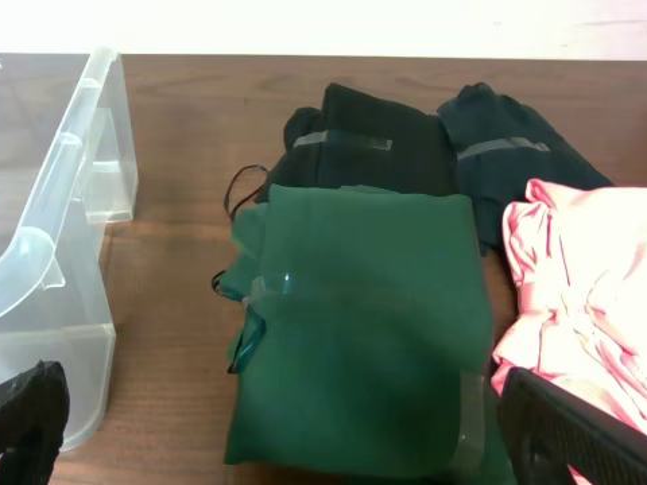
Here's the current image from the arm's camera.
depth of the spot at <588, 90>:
21.4 in.
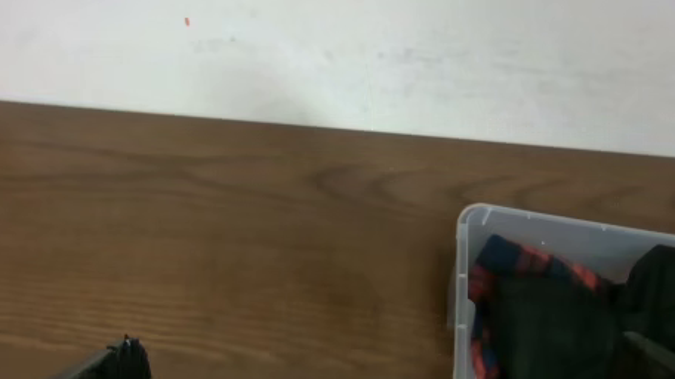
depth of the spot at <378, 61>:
25.3 in.
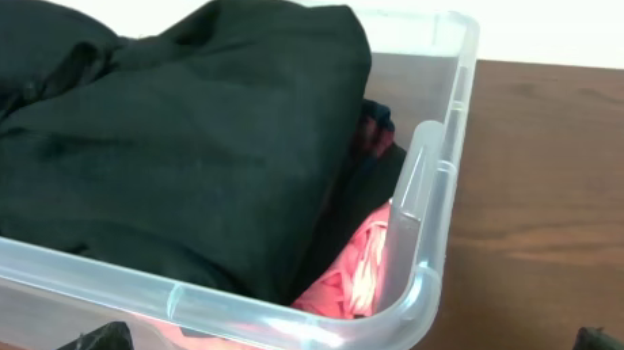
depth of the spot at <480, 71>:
21.3 in.
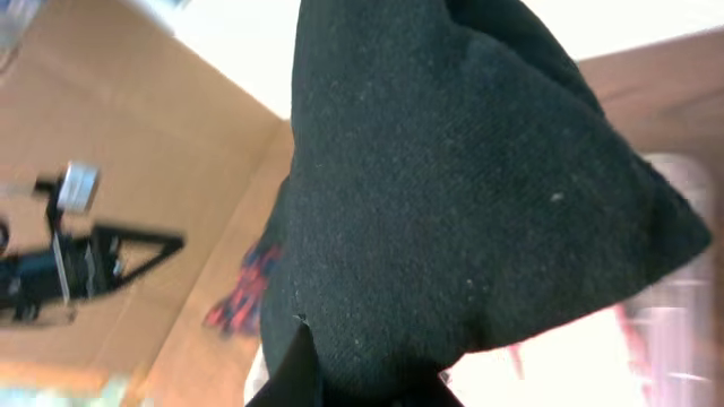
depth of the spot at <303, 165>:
3.8 in.
